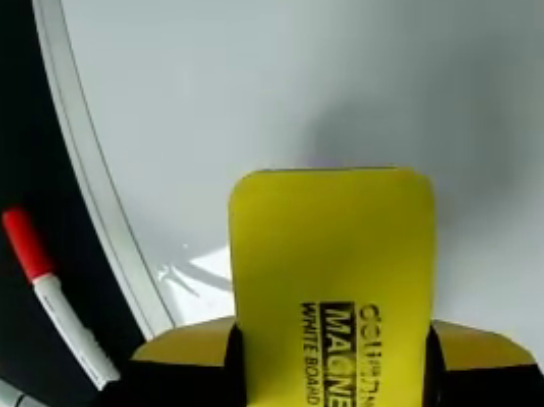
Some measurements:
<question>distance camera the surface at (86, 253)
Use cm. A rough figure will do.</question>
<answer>The camera sees the surface at (86, 253) at a depth of 20 centimeters.</answer>
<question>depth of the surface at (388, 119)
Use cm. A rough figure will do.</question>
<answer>The depth of the surface at (388, 119) is 17 centimeters.</answer>
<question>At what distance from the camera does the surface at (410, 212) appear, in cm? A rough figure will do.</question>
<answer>The surface at (410, 212) appears at a camera distance of 9 centimeters.</answer>
